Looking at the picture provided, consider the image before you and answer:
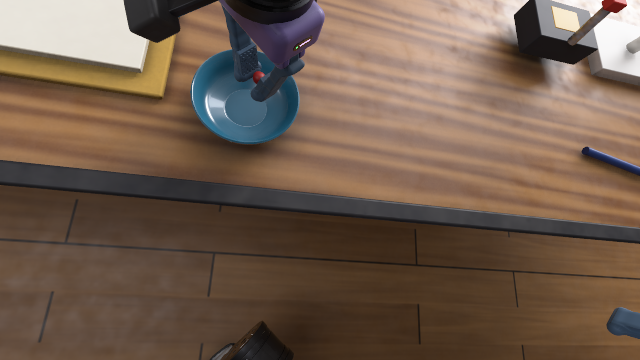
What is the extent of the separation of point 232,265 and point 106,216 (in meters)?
0.434

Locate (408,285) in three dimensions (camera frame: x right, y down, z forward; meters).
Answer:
(0.335, 0.399, 1.266)

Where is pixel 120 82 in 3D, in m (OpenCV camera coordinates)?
(-0.267, -0.131, 0.448)

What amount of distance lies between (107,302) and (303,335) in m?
0.620

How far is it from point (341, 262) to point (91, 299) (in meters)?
0.802

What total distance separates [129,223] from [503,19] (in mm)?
1178

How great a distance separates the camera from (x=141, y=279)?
3.472 ft

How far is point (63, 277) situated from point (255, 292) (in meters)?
0.576

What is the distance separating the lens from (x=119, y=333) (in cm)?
100.5

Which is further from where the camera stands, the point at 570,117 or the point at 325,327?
the point at 325,327

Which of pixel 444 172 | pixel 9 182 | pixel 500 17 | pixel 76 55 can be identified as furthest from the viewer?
pixel 500 17

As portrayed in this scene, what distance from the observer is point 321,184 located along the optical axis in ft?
1.609

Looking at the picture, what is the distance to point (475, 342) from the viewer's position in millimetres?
1268

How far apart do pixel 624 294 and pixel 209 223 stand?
1.816 meters

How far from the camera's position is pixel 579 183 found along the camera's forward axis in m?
0.613

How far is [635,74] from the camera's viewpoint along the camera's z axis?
702 millimetres

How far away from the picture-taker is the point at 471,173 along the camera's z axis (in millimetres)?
561

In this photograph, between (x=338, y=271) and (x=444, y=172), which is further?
(x=338, y=271)

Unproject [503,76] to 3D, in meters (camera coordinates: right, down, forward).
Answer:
(0.352, -0.199, 0.642)

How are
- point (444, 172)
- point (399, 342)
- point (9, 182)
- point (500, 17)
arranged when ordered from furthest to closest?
point (399, 342)
point (500, 17)
point (444, 172)
point (9, 182)

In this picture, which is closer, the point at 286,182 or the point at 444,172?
the point at 286,182

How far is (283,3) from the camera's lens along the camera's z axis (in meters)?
0.219

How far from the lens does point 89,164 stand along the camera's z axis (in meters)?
0.422
